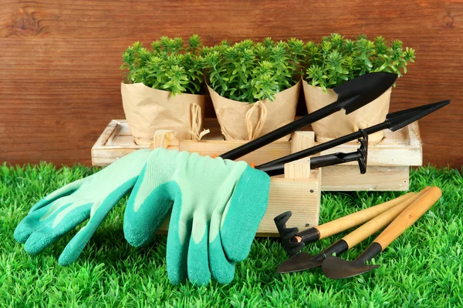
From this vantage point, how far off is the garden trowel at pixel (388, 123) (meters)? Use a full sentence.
The garden trowel at pixel (388, 123) sits 0.864 m from the camera.
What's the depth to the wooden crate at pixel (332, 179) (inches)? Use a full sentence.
Measured from the camera, the wooden crate at pixel (332, 179) is 38.9 in away.
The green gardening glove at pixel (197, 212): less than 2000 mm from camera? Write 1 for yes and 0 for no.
1
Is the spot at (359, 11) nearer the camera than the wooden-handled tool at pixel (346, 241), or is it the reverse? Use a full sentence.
Of the two, the spot at (359, 11) and the wooden-handled tool at pixel (346, 241), the one nearest the camera is the wooden-handled tool at pixel (346, 241).
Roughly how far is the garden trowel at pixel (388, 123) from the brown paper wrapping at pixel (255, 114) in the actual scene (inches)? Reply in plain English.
Straight-line distance, the garden trowel at pixel (388, 123) to the brown paper wrapping at pixel (255, 114): 6.1 in.
